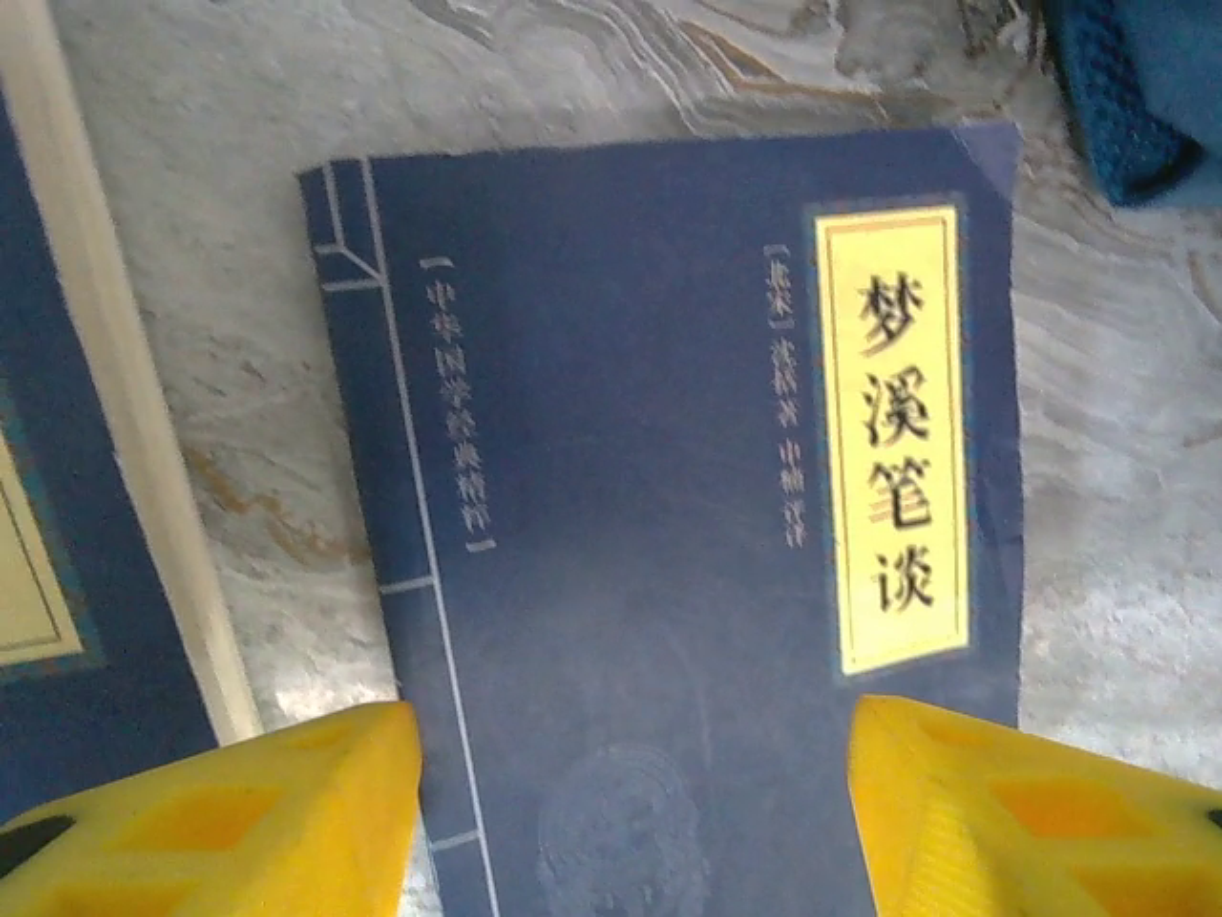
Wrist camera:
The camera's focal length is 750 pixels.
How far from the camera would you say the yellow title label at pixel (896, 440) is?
0.149 m
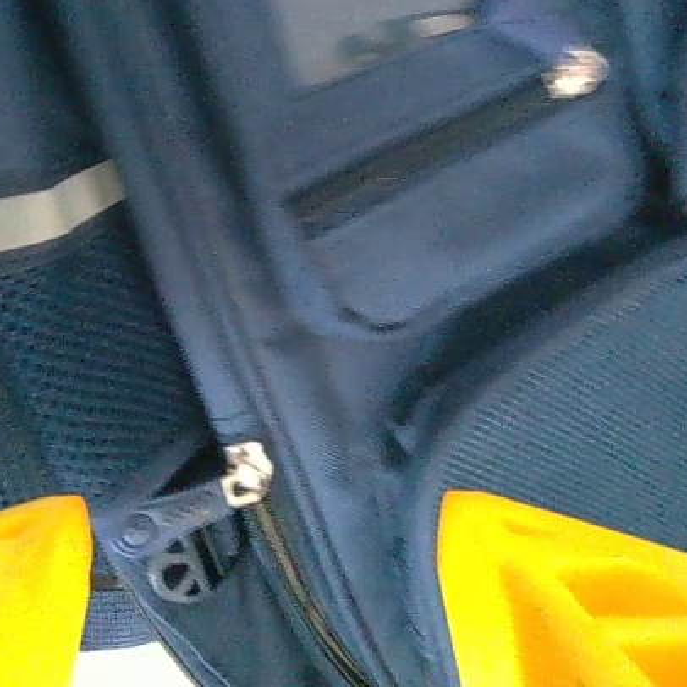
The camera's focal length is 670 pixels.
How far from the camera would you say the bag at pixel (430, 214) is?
0.172 m
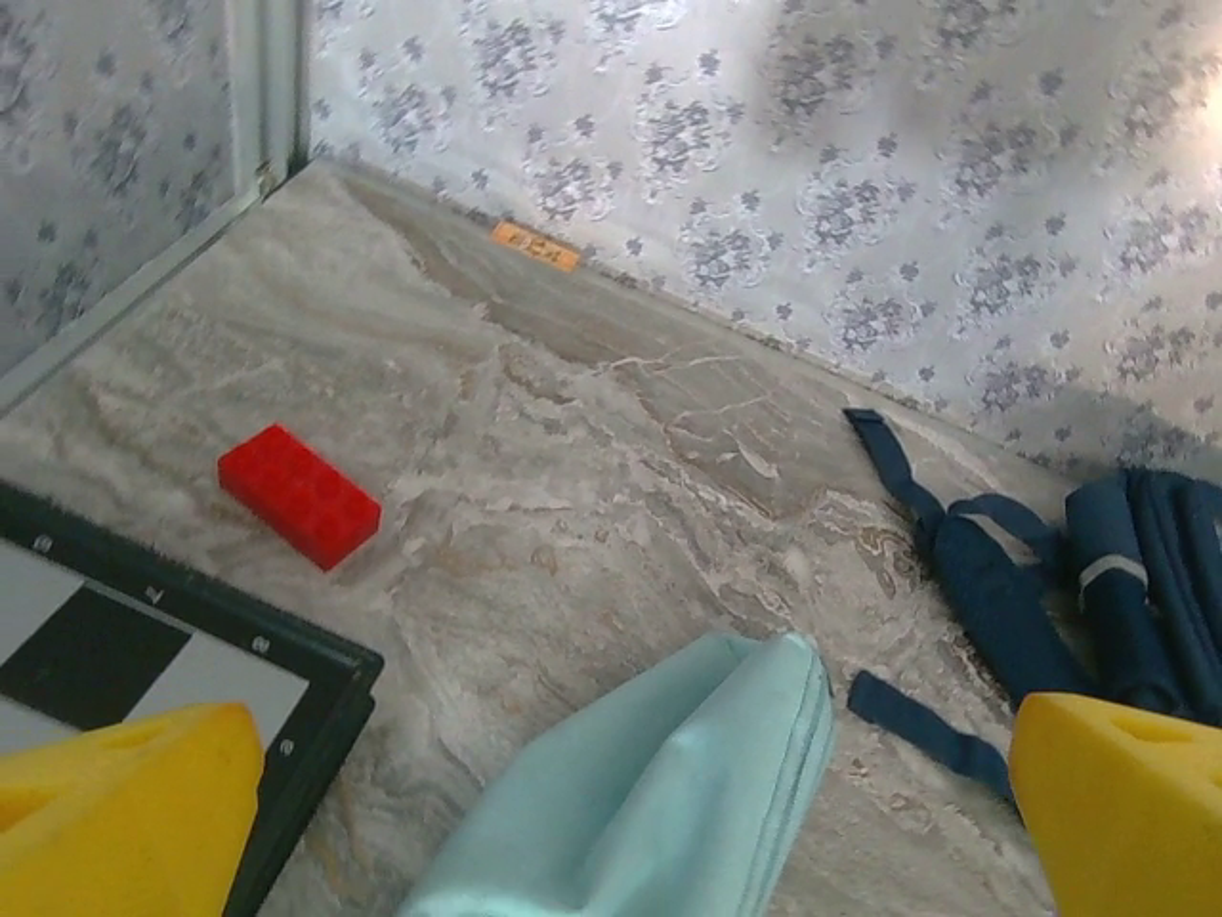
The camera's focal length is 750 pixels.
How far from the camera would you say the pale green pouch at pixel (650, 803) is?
0.245 m
